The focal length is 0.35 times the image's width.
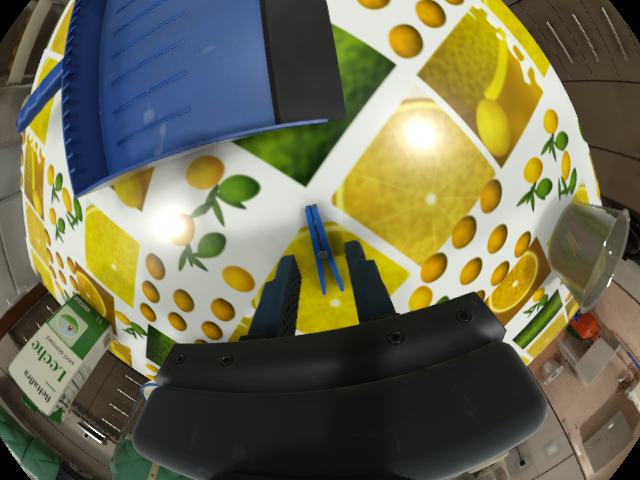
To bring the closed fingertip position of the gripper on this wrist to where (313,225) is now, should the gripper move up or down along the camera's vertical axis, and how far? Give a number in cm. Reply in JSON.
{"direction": "up", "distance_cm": 2.4}

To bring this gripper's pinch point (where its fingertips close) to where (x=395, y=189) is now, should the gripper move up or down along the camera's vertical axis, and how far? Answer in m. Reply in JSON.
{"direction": "up", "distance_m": 0.050}

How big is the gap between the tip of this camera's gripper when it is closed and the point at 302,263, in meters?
0.030

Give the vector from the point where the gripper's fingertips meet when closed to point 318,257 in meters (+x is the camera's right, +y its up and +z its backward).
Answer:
(-0.002, 0.001, -0.012)

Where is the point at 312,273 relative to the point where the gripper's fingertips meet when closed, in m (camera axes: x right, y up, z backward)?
(-0.007, -0.013, -0.029)

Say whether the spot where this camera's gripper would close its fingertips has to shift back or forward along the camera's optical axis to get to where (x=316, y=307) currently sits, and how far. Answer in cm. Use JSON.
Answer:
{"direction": "forward", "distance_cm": 4.4}

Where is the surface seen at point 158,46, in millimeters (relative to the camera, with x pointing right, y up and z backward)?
(-126, 151, -97)

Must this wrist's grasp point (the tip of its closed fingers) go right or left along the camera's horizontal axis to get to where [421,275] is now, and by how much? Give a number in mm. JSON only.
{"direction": "right", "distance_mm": 87}

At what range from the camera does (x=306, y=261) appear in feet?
0.580

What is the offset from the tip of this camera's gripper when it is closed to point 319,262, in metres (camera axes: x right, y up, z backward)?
(-0.002, -0.003, -0.013)

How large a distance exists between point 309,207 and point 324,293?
0.231 feet

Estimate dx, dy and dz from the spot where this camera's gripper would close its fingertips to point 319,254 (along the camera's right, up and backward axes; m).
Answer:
(-0.002, 0.004, -0.010)

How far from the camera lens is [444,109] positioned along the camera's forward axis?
0.127m

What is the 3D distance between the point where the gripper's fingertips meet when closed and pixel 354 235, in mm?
34

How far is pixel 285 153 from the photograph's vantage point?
0.470 ft

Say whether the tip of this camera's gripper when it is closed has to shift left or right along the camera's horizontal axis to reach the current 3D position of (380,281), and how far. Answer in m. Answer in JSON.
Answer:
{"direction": "right", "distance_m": 0.026}

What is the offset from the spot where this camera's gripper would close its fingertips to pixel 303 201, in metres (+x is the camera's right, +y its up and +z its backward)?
(-0.013, 0.041, -0.005)

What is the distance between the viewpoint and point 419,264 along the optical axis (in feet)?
0.585
